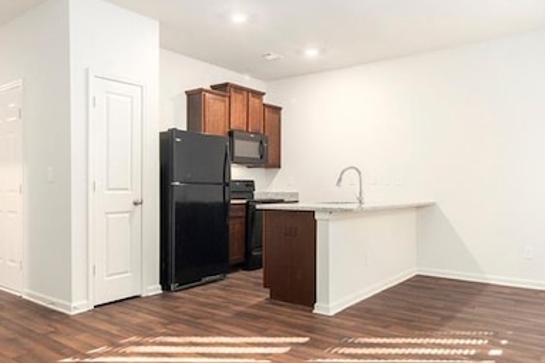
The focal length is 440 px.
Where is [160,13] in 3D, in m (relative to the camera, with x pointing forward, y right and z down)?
(4.32, -1.09, -1.61)

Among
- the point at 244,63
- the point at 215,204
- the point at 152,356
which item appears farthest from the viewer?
the point at 244,63

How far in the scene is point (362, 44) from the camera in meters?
5.25

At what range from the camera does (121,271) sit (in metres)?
4.09

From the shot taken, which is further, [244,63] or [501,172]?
[244,63]

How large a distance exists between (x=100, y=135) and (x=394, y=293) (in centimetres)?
323

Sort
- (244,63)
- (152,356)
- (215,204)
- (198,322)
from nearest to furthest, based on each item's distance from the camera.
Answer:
(152,356) < (198,322) < (215,204) < (244,63)

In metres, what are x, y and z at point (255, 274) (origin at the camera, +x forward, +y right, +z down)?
(5.45, -0.22, 1.17)

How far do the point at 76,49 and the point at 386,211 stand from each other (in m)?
3.34

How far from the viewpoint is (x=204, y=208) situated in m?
4.80

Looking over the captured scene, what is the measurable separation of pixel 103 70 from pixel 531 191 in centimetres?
452

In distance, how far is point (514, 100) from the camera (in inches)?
195

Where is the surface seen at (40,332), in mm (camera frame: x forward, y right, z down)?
(3161, -1714, 1117)

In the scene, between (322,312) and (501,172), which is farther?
(501,172)

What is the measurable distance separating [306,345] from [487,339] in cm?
129

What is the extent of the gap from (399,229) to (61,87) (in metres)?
3.73

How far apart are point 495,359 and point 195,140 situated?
3390mm

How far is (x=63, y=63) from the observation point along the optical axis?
150 inches

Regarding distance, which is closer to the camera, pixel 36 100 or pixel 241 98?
pixel 36 100

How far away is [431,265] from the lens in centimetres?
541

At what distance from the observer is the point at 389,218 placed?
4774 mm

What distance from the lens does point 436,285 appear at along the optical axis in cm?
487

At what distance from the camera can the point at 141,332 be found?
318 centimetres
